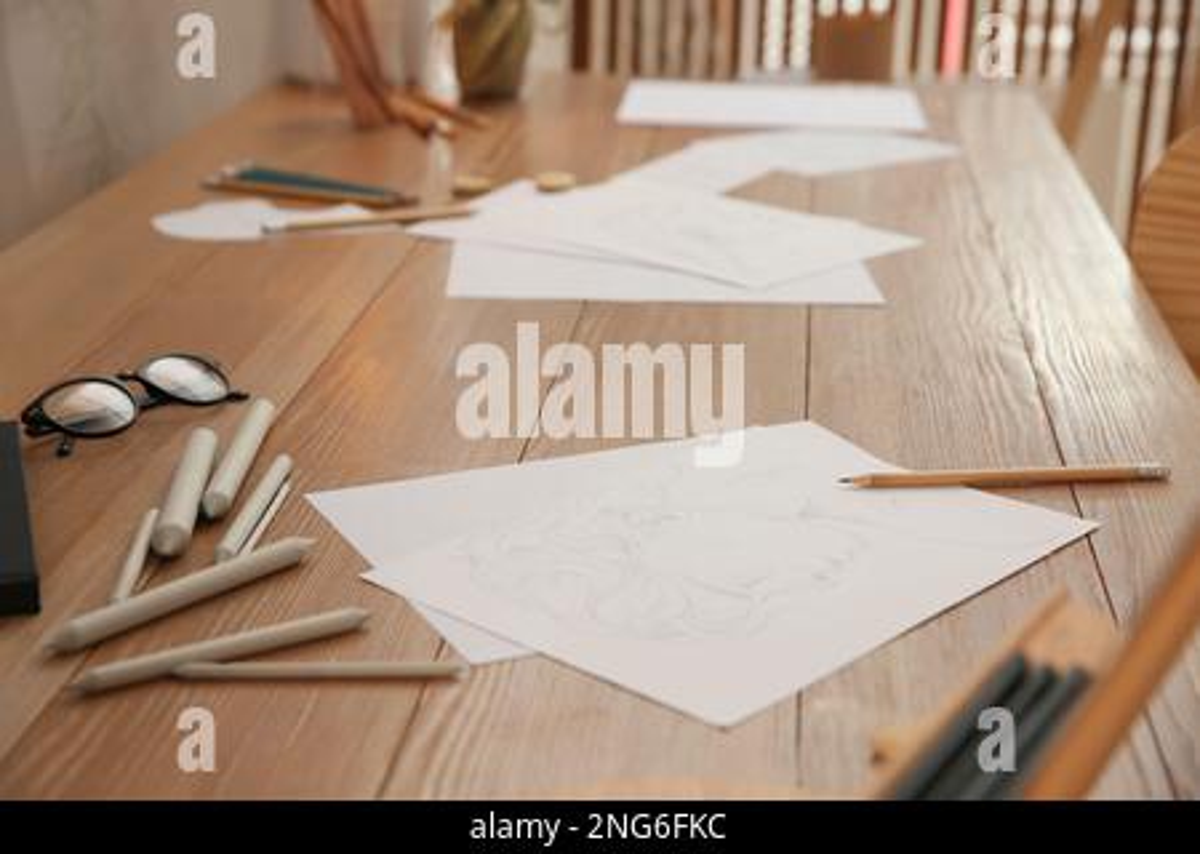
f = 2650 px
Question: Can you tell how far the wooden pencil at column 1012, row 476 is from the camera (metres)? Number only.
Answer: 1.41

Question: Let me know the depth of the eyeglasses lens at column 92, row 406. Use metres. Number only.
Answer: 1.50

Question: Depth of the black-framed eyeglasses from the viewer (metres)? Number only.
Answer: 1.51

